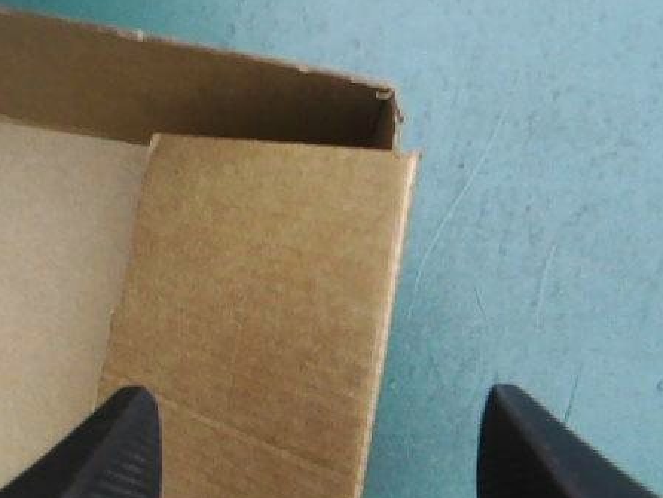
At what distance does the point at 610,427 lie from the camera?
29.0cm

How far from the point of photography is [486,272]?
29.3cm

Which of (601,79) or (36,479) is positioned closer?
(36,479)

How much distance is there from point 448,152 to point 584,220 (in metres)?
0.06

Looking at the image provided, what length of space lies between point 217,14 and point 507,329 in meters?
0.17

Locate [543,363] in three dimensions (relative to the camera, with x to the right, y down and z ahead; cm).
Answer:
(8.2, 4.5, 29.1)

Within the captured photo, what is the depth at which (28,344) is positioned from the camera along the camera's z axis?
28.4 cm

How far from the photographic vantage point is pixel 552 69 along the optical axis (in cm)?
29.9

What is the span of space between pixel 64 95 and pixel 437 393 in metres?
0.18

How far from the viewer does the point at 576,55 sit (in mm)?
300

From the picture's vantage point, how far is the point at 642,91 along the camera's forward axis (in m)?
0.30

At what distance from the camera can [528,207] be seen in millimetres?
295

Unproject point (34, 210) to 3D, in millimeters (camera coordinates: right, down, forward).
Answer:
(-117, -15, 288)

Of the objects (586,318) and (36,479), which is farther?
(586,318)

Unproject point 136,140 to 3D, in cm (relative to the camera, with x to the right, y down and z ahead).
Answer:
(-7.7, -4.3, 28.7)

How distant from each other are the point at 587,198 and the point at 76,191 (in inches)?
7.98

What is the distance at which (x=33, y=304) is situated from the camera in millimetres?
285

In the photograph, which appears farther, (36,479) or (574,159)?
(574,159)

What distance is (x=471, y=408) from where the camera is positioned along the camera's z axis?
289mm
